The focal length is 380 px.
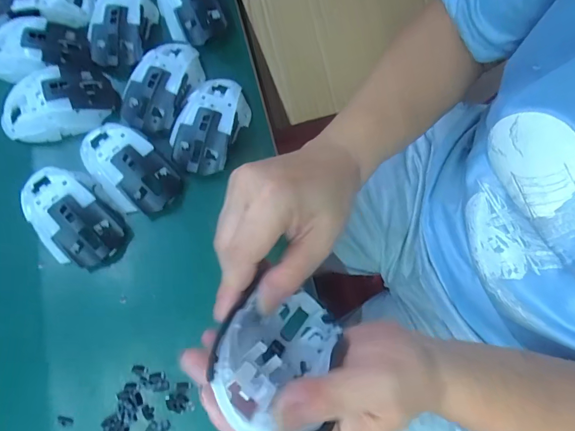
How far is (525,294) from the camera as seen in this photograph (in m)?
0.34

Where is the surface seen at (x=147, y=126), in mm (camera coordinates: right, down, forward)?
(-149, -96, 401)

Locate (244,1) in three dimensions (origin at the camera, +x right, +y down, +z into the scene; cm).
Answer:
(-5.8, -28.7, 50.3)

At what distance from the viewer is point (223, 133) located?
0.38 m

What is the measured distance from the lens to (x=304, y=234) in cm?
25.7

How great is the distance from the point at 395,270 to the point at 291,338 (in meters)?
0.27

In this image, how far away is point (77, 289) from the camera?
0.36 m

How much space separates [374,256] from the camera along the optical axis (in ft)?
1.63

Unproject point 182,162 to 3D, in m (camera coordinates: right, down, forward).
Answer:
(-0.109, -0.055, 0.391)

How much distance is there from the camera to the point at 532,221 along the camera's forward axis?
0.29 m

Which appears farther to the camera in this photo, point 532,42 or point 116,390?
point 116,390

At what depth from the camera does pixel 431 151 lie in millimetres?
458

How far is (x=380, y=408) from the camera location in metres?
0.20

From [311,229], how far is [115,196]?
22.2 centimetres

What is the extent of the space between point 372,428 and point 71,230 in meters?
0.30

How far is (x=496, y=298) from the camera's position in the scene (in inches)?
14.04

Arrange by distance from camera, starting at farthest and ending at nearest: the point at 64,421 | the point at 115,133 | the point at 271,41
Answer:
the point at 271,41, the point at 115,133, the point at 64,421

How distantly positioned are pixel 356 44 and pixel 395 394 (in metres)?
0.57

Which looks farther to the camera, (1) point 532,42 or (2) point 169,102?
(2) point 169,102

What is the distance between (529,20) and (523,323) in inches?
9.77

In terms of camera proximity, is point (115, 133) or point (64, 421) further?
point (115, 133)

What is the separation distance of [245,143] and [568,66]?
283 millimetres

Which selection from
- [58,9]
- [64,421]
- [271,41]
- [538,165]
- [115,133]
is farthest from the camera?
[271,41]
